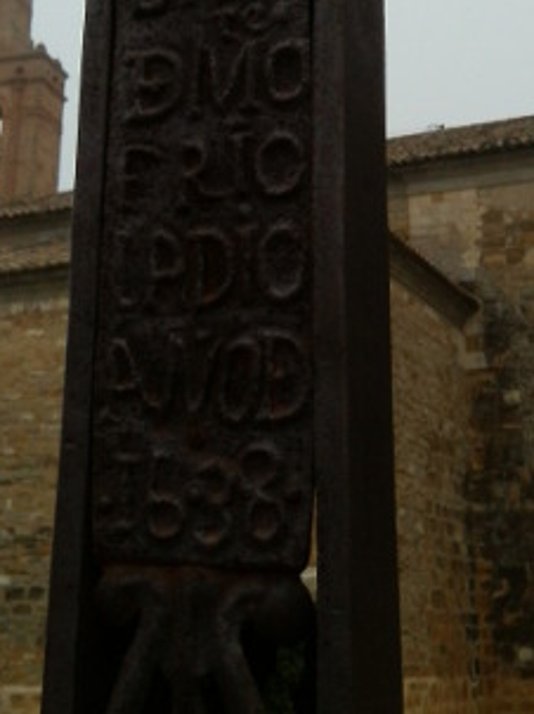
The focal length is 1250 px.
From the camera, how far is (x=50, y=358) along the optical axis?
479 inches

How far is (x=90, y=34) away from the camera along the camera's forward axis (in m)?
2.60

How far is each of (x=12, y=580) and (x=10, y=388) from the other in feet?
5.97

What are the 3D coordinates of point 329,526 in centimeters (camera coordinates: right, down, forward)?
(10, 28, 213)

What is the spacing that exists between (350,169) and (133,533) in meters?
0.77

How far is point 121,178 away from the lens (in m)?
2.50

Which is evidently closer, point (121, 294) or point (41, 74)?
point (121, 294)

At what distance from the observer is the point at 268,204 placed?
234cm

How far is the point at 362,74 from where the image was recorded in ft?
7.72

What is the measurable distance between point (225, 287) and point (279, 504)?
420mm

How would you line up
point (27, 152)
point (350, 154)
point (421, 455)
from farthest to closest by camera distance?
point (27, 152) → point (421, 455) → point (350, 154)

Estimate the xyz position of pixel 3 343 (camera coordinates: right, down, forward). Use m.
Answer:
(-2.62, -0.13, 12.50)

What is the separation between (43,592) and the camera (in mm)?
11409

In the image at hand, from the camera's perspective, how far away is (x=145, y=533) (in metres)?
2.31

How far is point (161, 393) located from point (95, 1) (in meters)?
0.88

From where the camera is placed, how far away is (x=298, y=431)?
7.28 ft

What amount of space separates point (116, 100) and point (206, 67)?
0.69 feet

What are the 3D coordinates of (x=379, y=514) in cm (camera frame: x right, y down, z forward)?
(19, 27, 222)

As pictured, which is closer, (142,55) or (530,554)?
(142,55)

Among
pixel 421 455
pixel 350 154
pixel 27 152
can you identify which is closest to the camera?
pixel 350 154

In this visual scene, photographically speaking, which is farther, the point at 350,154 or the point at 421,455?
the point at 421,455

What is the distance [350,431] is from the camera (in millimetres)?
2153

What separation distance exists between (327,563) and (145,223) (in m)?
0.77
